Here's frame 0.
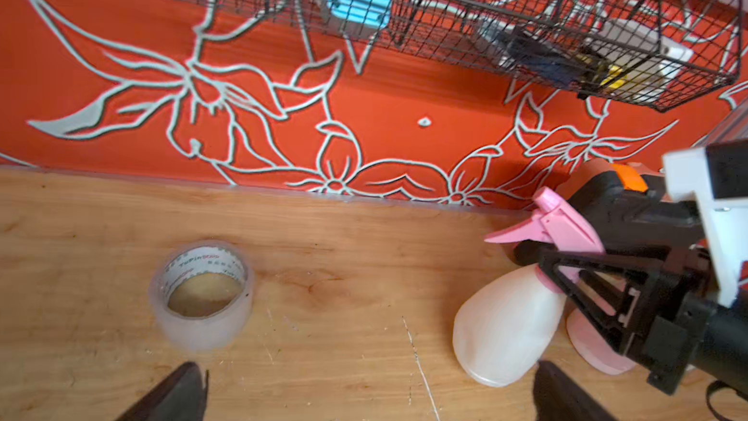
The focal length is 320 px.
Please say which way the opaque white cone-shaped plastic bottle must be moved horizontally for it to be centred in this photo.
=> left
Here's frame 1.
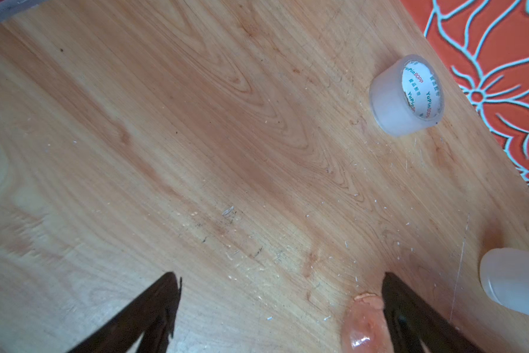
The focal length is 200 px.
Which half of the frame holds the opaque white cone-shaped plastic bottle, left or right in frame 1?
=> right
